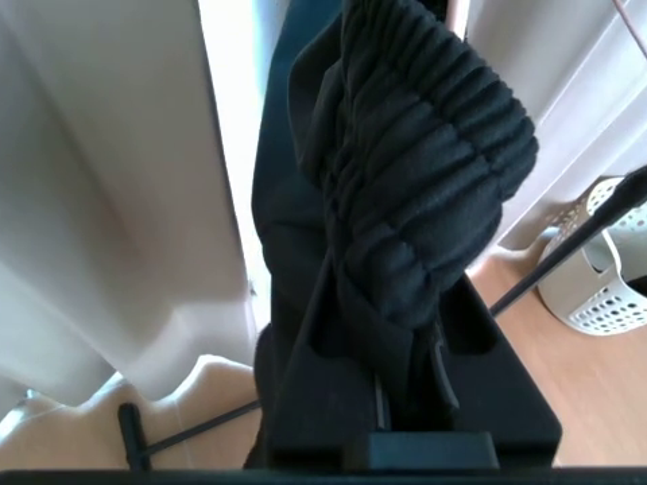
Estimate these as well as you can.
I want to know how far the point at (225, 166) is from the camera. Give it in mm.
508 mm.
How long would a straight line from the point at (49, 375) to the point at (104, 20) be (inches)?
29.5 in.
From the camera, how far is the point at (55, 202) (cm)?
47.4 cm.
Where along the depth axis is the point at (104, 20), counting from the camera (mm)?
344 mm.
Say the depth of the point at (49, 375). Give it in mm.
860 mm.
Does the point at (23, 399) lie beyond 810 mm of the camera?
Yep.
